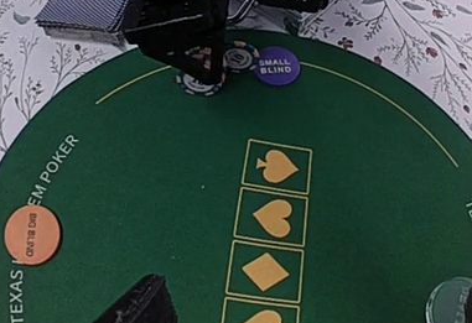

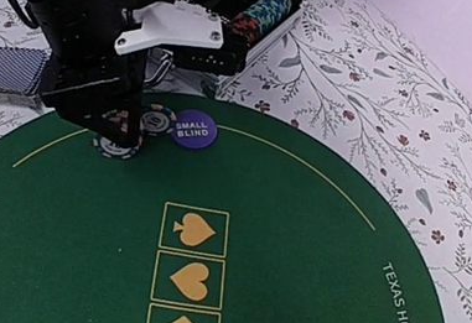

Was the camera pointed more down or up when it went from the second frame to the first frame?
down
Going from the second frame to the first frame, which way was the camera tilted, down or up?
down
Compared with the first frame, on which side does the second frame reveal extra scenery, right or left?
right
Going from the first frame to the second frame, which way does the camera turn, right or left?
right
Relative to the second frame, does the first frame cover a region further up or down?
down
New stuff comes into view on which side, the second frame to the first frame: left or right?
left
